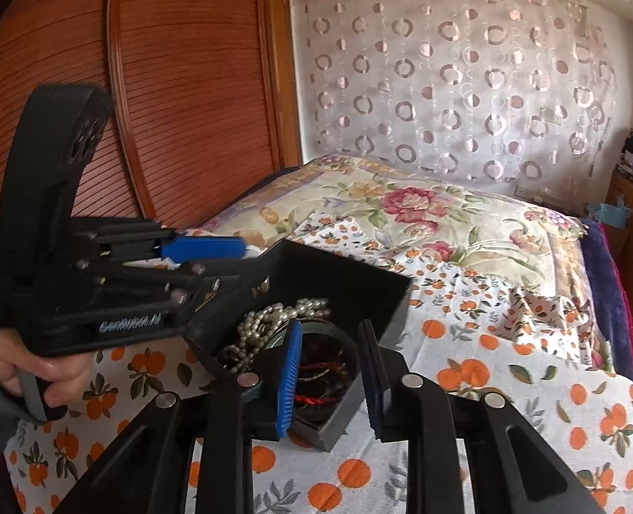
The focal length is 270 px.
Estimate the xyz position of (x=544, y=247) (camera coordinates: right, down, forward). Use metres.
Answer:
(0.775, -0.038, 0.694)

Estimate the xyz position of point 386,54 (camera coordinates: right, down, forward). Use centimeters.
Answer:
(46.6, -140.4, 146.8)

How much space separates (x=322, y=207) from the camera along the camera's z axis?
0.99m

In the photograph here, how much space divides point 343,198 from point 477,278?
604mm

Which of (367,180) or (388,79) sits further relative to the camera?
(388,79)

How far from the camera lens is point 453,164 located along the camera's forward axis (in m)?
1.68

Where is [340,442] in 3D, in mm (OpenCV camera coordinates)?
(14, 123, 151)

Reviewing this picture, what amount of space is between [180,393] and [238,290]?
105mm

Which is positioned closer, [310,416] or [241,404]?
[241,404]

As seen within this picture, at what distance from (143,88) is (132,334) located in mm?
926

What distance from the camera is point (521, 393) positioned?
14.8 centimetres

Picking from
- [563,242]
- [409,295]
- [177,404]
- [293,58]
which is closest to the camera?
[177,404]

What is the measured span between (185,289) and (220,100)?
1.06 m

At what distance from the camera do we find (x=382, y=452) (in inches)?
5.54

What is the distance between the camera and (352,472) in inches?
5.21

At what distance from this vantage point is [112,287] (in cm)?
8.7

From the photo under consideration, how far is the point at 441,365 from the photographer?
187 millimetres

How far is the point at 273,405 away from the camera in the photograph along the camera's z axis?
2.74 inches

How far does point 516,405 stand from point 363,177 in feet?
3.77

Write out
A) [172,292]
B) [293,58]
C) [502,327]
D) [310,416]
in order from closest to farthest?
[172,292], [310,416], [502,327], [293,58]

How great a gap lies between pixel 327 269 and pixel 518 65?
1902 millimetres

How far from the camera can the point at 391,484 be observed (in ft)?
0.40

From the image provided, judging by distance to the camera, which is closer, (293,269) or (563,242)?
(293,269)
